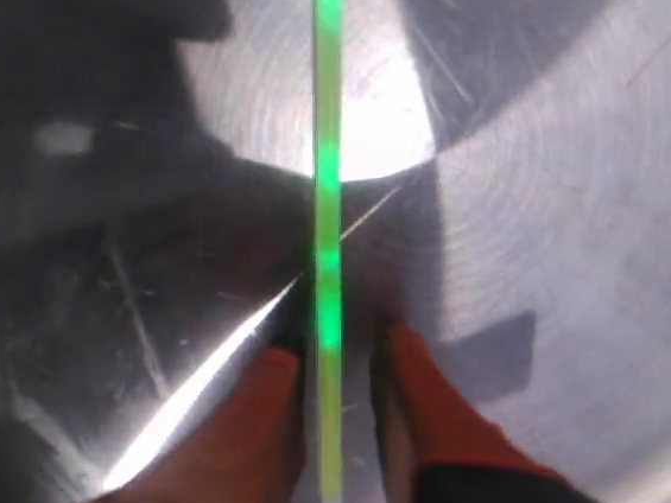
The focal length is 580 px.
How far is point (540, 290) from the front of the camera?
12.4 cm

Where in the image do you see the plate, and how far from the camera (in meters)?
[562,196], 0.119 meters

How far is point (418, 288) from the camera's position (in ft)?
0.396

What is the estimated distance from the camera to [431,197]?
11.5cm

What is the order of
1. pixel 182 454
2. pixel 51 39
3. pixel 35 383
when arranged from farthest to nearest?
pixel 35 383
pixel 51 39
pixel 182 454

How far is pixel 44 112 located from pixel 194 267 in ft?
0.127

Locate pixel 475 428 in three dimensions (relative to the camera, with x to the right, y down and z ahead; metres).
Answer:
(0.019, 0.024, 0.082)

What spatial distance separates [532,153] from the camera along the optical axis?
0.115 m

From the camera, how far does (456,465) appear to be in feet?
0.237

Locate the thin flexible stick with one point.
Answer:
[325, 138]

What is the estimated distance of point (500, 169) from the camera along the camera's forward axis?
0.378ft

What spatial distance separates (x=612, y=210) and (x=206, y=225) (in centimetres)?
8.3

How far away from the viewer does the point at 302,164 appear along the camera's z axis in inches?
4.39

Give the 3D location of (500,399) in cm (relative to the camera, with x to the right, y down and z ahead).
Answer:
(3.6, 3.3, 13.1)

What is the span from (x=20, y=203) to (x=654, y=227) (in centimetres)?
12.6

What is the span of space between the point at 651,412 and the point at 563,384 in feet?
0.078

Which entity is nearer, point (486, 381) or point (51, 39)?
point (51, 39)

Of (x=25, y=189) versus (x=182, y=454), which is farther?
(x=25, y=189)

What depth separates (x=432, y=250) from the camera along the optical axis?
11.9cm
